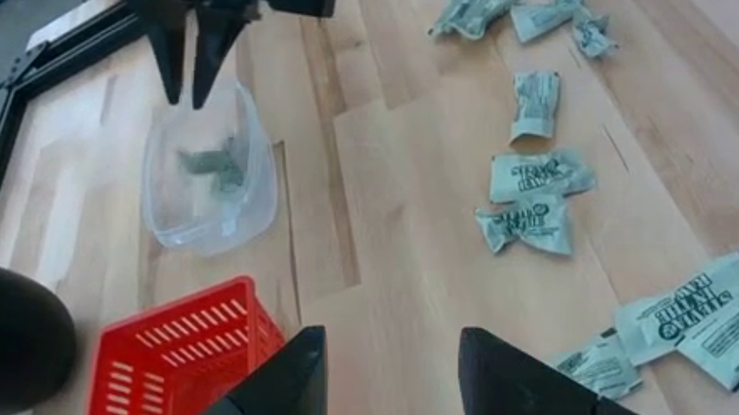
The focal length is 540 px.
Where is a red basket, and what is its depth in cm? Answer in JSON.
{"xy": [176, 357], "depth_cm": 34.7}
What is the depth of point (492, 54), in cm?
38.7
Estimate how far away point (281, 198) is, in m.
0.405
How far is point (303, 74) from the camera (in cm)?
46.8
